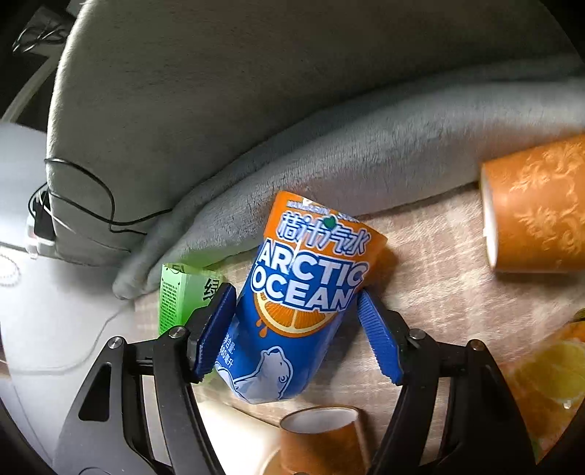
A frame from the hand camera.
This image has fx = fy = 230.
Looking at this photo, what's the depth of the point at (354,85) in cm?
10.2 centimeters
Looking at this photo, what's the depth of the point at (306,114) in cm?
12.1 centimeters
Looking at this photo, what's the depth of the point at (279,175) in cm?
13.0 centimeters
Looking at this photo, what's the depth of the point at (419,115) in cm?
8.4 centimeters
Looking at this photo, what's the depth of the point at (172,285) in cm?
17.3 centimeters
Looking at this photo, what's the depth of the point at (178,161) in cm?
13.8 centimeters
